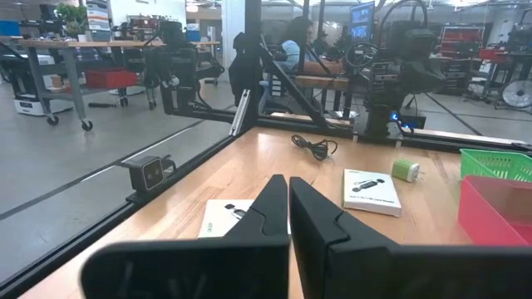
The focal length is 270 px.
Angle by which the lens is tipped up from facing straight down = 68 degrees
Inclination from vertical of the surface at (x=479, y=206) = 6 degrees
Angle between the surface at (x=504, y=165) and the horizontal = 67 degrees
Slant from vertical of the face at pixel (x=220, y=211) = 87 degrees
